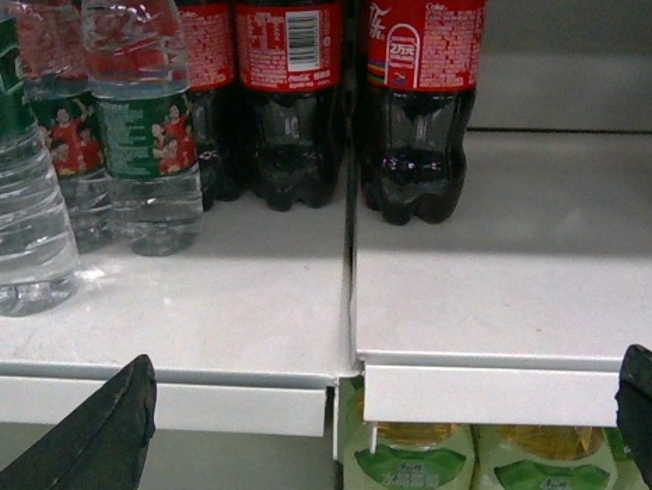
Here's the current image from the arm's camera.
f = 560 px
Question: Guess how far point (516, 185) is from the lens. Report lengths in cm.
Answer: 49.4 cm, roughly.

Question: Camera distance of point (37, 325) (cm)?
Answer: Maybe 34.0 cm.

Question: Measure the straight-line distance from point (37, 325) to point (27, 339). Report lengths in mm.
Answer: It's about 13 mm.

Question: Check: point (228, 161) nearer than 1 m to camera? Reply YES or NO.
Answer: YES

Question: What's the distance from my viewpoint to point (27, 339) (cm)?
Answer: 32.9 cm.

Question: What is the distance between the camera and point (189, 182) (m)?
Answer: That's 0.392 m.

